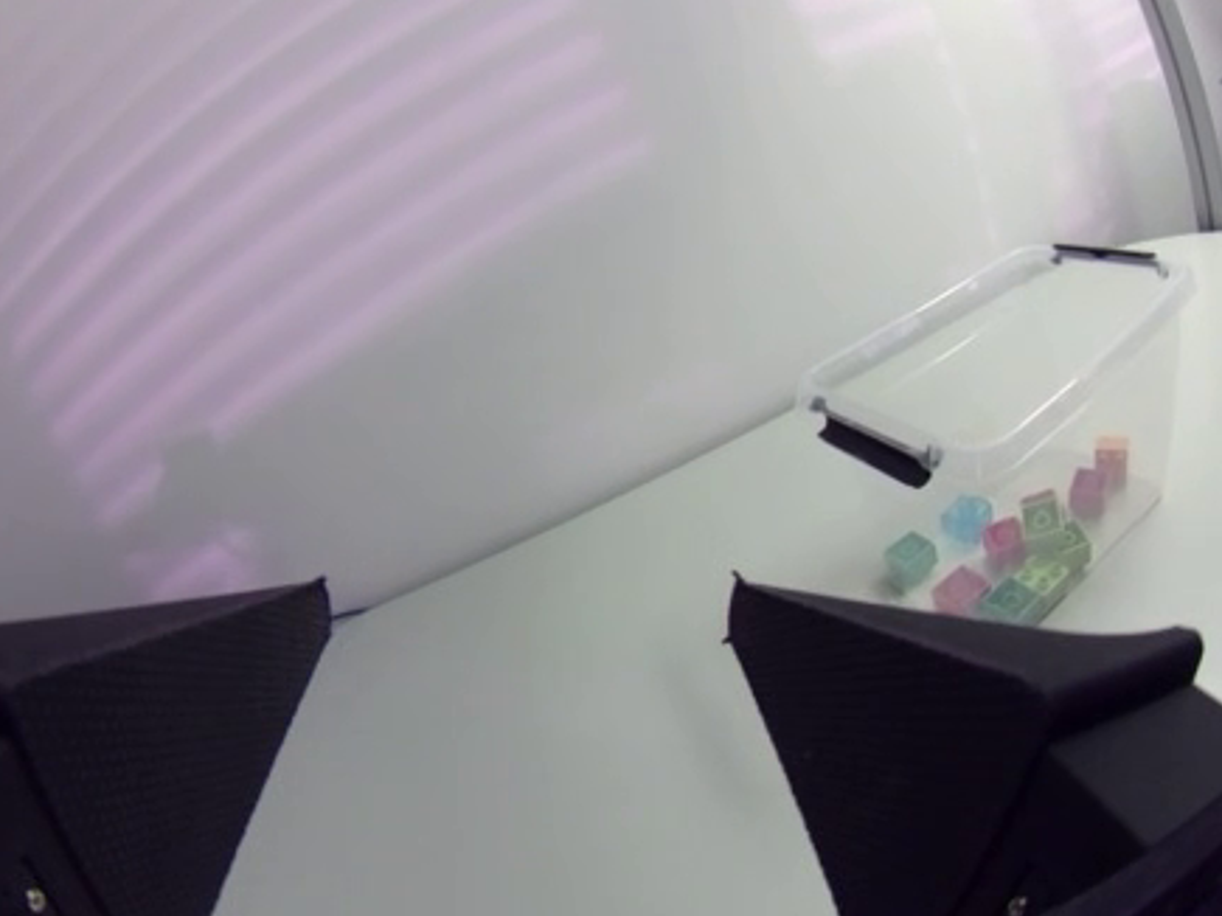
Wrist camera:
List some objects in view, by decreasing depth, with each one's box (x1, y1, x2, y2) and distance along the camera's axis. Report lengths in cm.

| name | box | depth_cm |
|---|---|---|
| colorful translucent cube | [941, 495, 992, 545] | 41.5 |
| colorful translucent cube | [885, 531, 938, 593] | 40.8 |
| colorful translucent cube | [933, 565, 992, 615] | 34.7 |
| colorful translucent cube | [1023, 489, 1065, 554] | 33.5 |
| colorful translucent cube | [978, 579, 1039, 624] | 31.4 |
| colorful translucent cube | [1014, 554, 1076, 615] | 30.7 |

